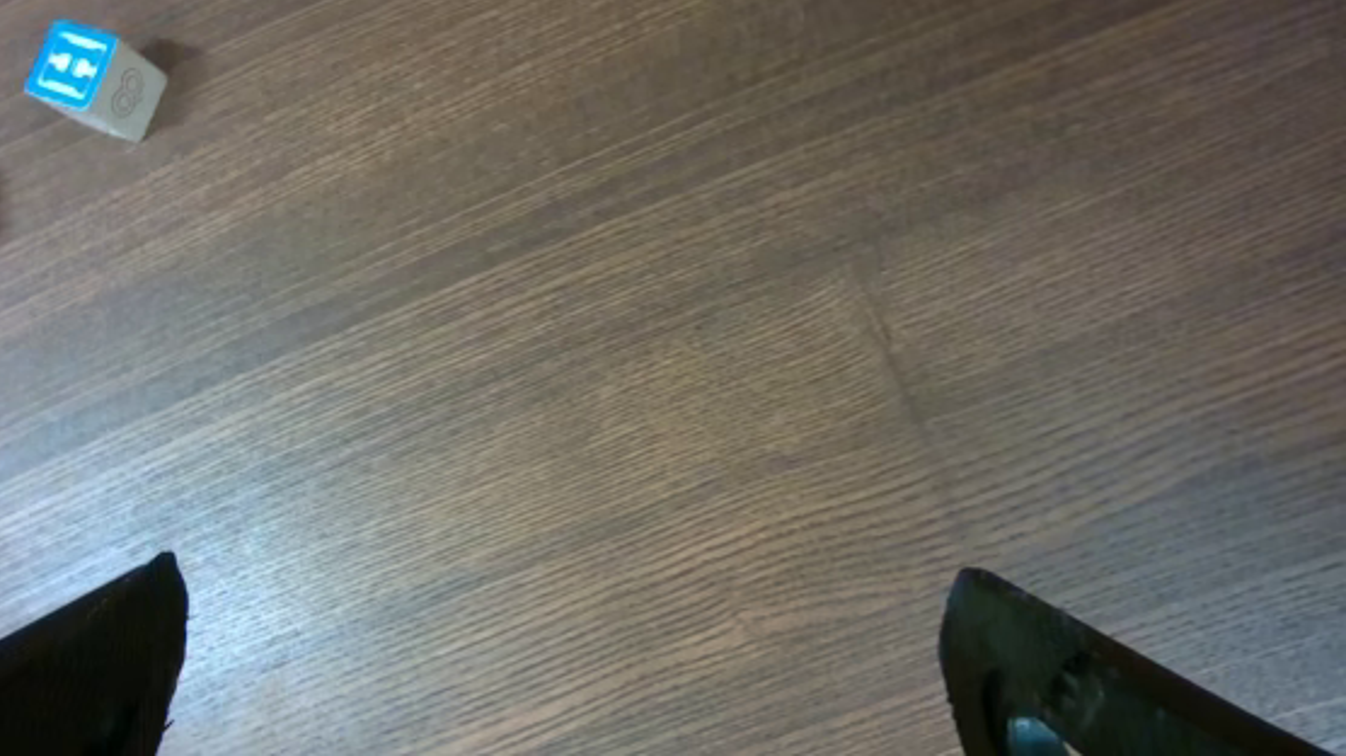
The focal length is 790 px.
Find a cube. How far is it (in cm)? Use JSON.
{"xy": [95, 78], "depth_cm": 28.6}
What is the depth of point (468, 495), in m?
0.265
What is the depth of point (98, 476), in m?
0.287
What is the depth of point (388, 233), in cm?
28.9
